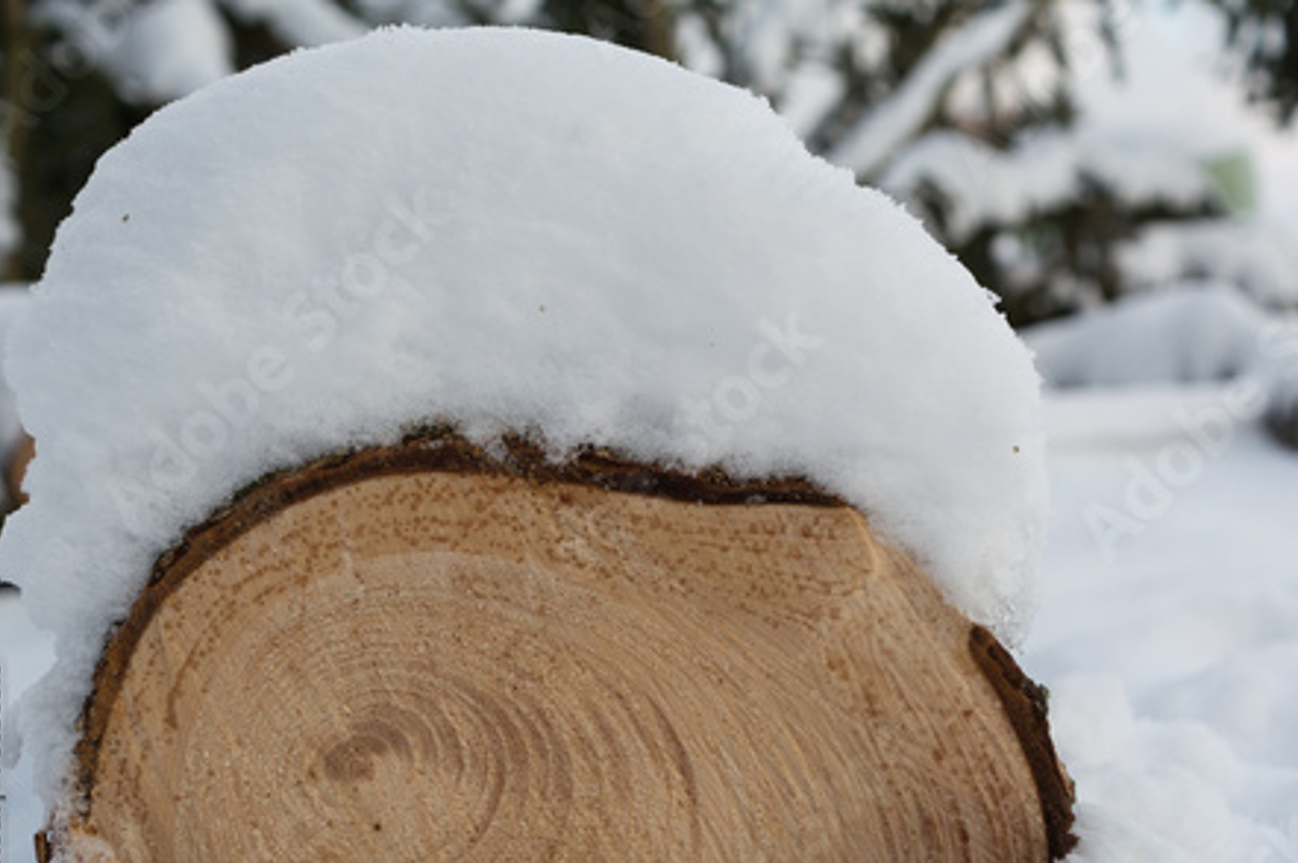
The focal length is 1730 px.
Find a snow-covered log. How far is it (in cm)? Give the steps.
Location: (518, 515)
Edge pixels: (24, 409), (1029, 612)
Size in pixels = sqrt((1029 - 24)**2 + (612 - 409)**2) = 1025 px
Physical size ~ 37.9 cm
Distance from the camera = focal length * physical size / size in pixels = 1730 * 37.9 / 1025 = 64.0 cm
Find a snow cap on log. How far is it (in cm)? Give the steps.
Location: (497, 312)
Edge pixels: (39, 312), (1008, 330)
Size in pixels = sqrt((1008 - 39)**2 + (330 - 312)**2) = 969 px
Physical size ~ 35.8 cm
Distance from the camera = focal length * physical size / size in pixels = 1730 * 35.8 / 969 = 63.9 cm
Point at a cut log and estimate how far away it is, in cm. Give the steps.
Location: (544, 711)
Edge pixels: (86, 711), (1038, 711)
Size in pixels = 1038 - 86 = 952 px
Physical size ~ 35.3 cm
Distance from the camera = focal length * physical size / size in pixels = 1730 * 35.3 / 952 = 64.1 cm
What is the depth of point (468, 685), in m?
0.645
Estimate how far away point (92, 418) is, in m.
0.632
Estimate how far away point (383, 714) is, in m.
0.646
